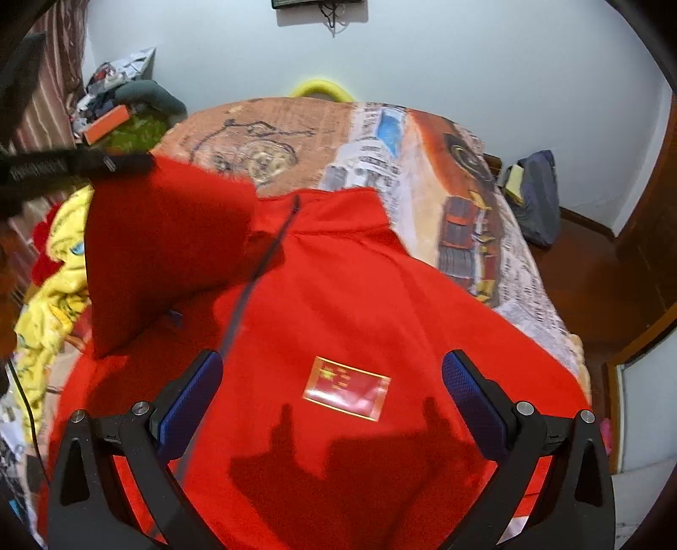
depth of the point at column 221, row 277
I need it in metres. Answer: 0.236 m
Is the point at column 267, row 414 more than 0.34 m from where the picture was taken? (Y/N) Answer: N
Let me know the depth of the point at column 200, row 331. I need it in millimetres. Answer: 215 mm
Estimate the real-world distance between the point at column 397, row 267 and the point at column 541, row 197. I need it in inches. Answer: 46.8 in
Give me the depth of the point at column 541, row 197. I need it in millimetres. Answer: 876 mm
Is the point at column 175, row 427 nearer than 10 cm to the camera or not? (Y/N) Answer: Y
